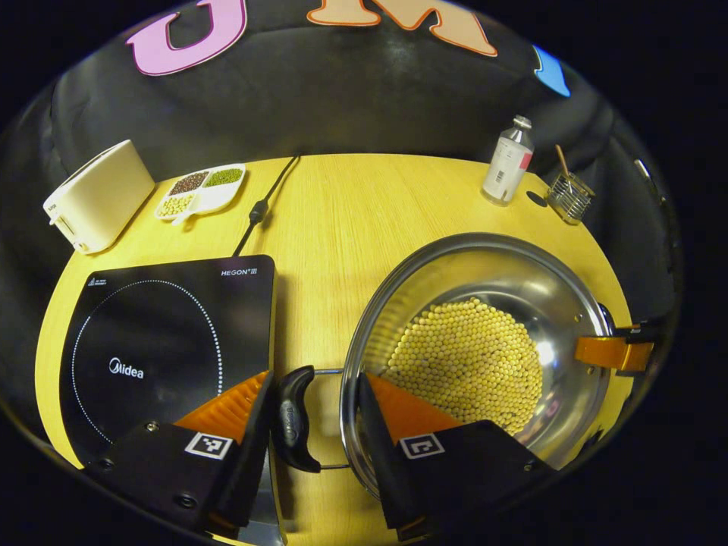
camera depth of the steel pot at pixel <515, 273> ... 8.0 inches
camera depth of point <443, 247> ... 7.2 inches
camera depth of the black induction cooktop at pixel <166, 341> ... 5.2 inches
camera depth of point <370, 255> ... 10.4 inches
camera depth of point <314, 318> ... 8.4 inches
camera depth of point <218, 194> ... 11.8 inches
